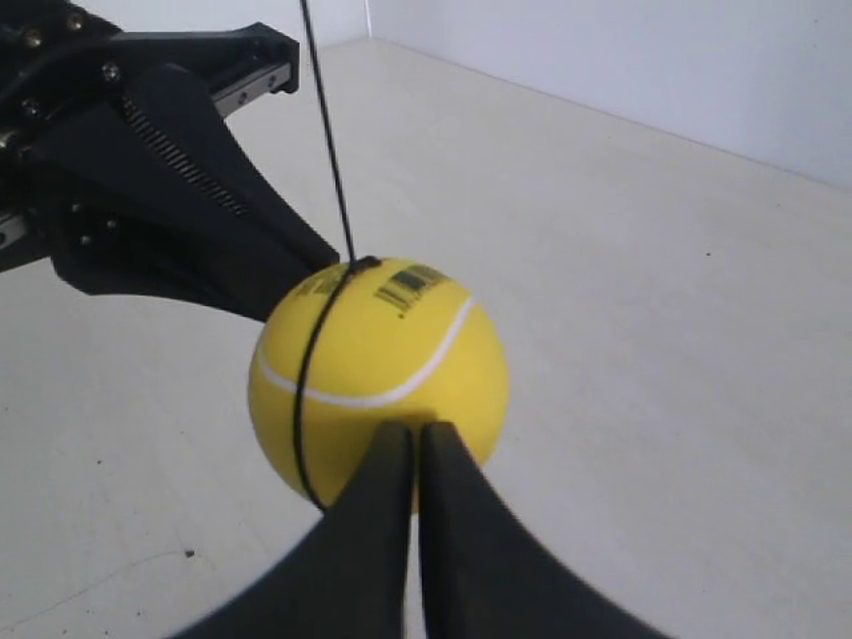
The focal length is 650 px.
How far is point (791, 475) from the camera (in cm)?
28.7
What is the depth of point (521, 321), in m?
0.394
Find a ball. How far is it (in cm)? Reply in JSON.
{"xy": [378, 373], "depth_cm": 11.1}
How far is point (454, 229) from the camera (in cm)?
49.5
